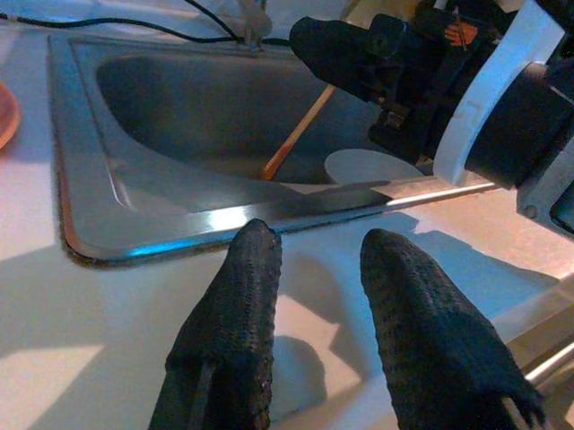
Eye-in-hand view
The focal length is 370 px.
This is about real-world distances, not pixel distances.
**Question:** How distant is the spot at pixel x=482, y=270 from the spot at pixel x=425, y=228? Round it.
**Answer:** ~3 centimeters

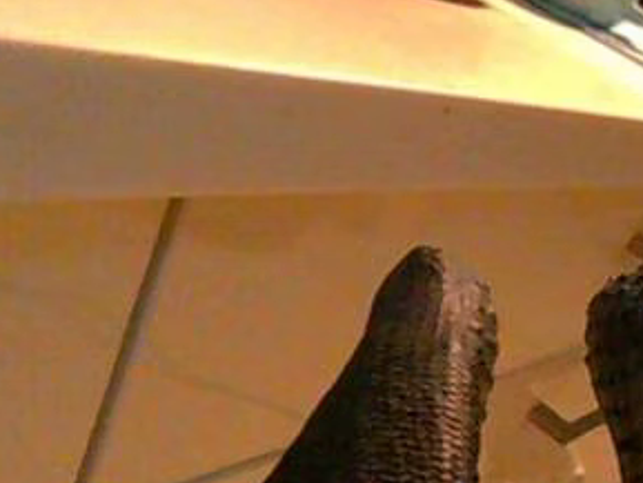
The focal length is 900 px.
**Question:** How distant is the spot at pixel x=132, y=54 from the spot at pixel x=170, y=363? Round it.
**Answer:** ~12 centimeters

